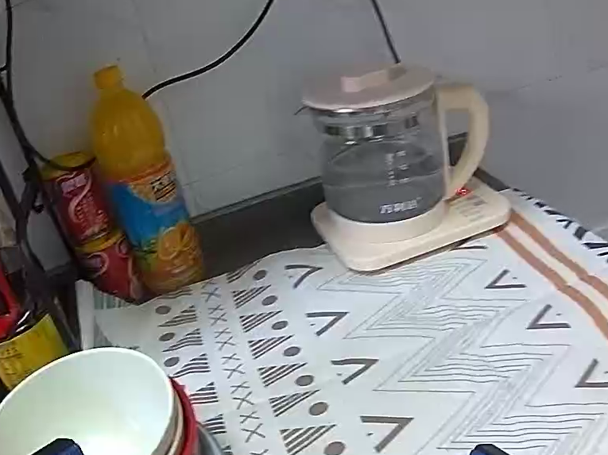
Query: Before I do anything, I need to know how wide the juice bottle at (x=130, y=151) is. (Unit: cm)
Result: 7.7 cm
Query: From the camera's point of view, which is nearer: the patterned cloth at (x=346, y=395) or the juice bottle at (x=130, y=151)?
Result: the patterned cloth
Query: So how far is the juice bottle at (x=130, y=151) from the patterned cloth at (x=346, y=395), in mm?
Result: 345 mm
